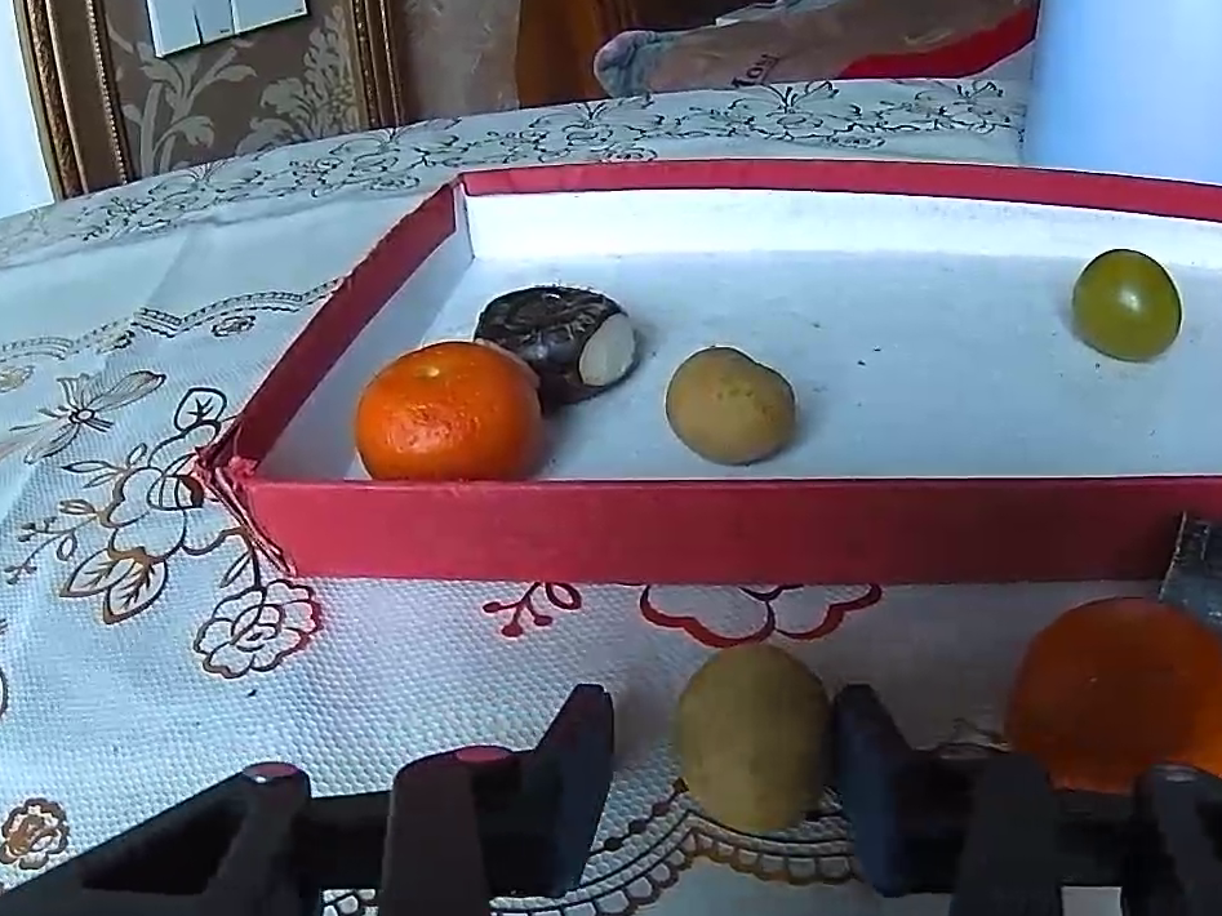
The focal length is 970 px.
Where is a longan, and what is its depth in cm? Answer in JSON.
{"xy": [732, 403], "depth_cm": 22.7}
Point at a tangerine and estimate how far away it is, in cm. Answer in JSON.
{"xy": [448, 413], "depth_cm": 21.2}
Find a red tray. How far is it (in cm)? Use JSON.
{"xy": [861, 523], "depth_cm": 19.1}
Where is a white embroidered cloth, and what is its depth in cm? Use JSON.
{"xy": [22, 523], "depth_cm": 22.6}
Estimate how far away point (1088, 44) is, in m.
0.38
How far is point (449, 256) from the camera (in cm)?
33.1
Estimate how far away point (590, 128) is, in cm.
52.1
